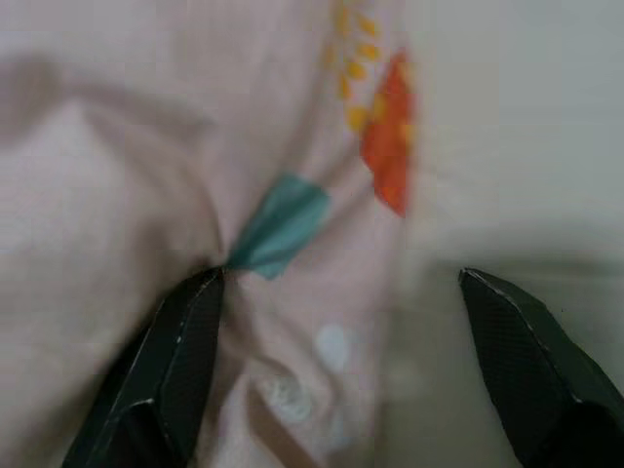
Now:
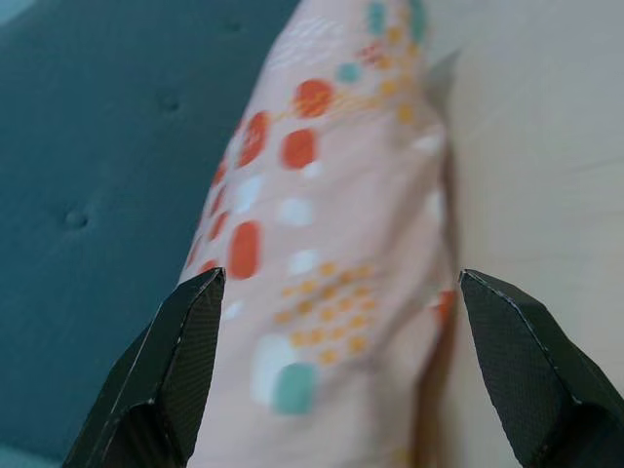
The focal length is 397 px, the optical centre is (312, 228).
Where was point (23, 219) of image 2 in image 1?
out of view
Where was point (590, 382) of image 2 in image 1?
on the gripper
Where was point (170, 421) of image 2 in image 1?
on the gripper
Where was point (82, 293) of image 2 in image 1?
out of view
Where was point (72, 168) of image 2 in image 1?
out of view
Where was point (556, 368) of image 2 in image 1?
on the gripper
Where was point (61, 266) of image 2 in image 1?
out of view
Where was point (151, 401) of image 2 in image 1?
on the gripper
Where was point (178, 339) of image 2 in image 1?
on the gripper
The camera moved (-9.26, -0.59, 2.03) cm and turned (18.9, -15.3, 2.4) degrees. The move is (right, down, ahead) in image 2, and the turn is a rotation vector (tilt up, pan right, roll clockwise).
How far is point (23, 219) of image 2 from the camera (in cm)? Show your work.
Same point in image 1: out of view, so can't triangulate
Depth by eye ≈ 46.0 cm
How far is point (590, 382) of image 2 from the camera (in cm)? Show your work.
Same point in image 1: it moves with the camera, so can't triangulate
Depth by eye ≈ 6.8 cm
